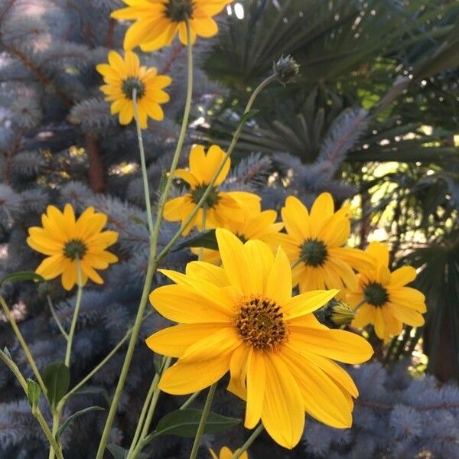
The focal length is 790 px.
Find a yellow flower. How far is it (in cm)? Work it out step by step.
Position in the image: (257, 340)
Opposite edges: (162, 271), (350, 413)
Size in the image = √((350 − 162)² + (413 − 271)²) = 236 px
Real size ≈ 9.0 cm
Depth = focal length × real size / size in the image = 790 × 9.0 / 236 = 30.1 cm
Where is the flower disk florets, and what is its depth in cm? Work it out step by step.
Position in the image: (261, 323)
Opposite edges: (244, 298), (277, 345)
Size in the image = √((277 − 244)² + (345 − 298)²) = 57 px
Real size ≈ 2.2 cm
Depth = focal length × real size / size in the image = 790 × 2.2 / 57 = 30.5 cm
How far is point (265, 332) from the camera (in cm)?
30.8
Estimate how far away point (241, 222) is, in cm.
42.6
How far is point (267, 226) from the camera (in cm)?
42.3
